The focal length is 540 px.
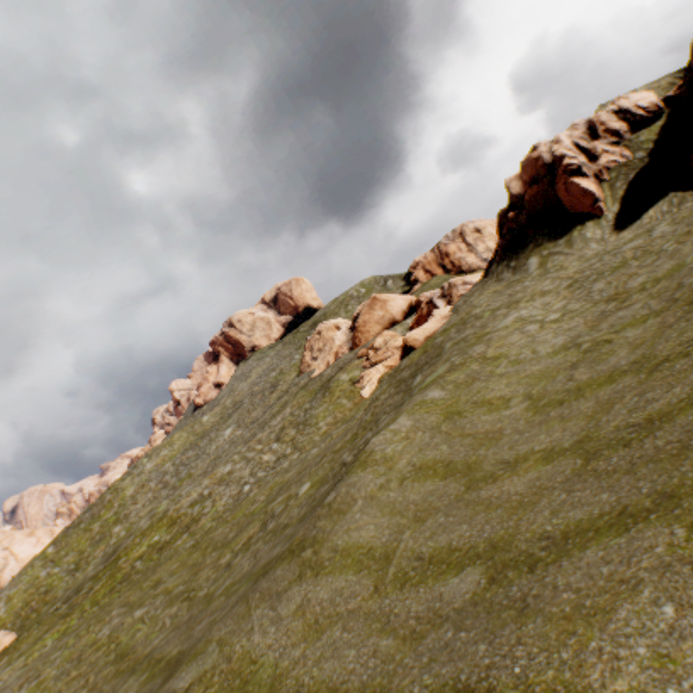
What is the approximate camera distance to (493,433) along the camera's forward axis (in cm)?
1424

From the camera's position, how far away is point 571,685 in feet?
15.5

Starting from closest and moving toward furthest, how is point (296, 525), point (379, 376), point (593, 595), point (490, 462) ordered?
point (593, 595)
point (490, 462)
point (296, 525)
point (379, 376)

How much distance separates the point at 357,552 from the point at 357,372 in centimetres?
4296

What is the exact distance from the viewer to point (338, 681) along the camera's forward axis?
8.00 m

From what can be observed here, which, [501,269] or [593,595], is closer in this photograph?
[593,595]

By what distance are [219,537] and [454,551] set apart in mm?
23021

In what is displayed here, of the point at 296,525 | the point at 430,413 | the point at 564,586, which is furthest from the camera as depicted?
the point at 296,525

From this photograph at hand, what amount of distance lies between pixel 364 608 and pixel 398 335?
48.8m

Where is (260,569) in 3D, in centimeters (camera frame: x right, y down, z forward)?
(-263, 661, 1631)

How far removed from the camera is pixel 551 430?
490 inches

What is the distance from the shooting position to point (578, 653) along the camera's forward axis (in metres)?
5.05

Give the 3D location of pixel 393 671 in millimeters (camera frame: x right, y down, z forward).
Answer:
(544, 4125, 7243)

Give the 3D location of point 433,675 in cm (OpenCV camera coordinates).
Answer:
(94, 368, 645)

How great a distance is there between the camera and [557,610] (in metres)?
5.98

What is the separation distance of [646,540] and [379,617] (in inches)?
184

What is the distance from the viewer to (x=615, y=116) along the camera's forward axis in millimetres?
30496

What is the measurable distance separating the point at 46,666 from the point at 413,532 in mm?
24068

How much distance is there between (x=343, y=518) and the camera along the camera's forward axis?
46.5 feet

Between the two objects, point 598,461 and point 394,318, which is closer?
point 598,461

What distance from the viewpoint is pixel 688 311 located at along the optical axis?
13462 millimetres

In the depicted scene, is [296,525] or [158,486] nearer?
[296,525]

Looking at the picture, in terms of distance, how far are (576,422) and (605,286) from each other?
407 inches
